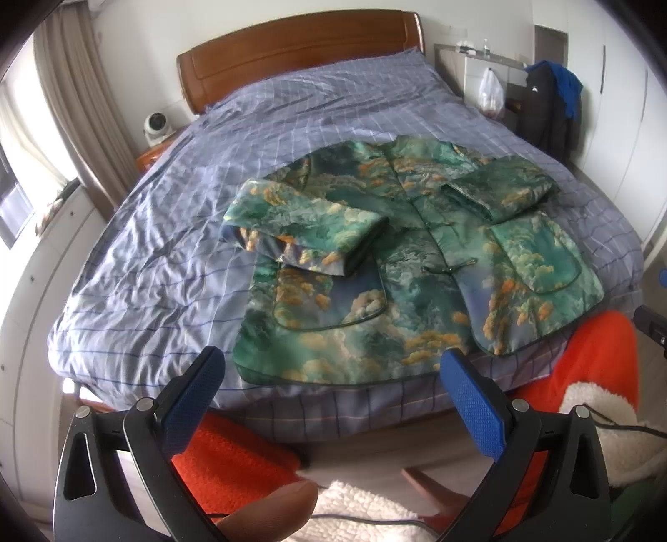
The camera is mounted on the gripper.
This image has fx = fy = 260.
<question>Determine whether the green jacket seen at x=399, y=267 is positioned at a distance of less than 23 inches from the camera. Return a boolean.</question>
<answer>True</answer>
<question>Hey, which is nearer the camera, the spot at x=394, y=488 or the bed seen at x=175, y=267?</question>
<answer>The bed seen at x=175, y=267 is nearer.</answer>
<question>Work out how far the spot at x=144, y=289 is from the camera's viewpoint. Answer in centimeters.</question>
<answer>I'd say 45 centimeters.</answer>
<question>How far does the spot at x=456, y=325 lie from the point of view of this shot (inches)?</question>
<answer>The spot at x=456, y=325 sits about 11 inches away.</answer>
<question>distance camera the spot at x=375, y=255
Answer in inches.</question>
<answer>I'd say 15 inches.</answer>
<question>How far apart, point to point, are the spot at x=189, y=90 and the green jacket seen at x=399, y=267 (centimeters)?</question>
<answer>My estimate is 234 centimeters.</answer>
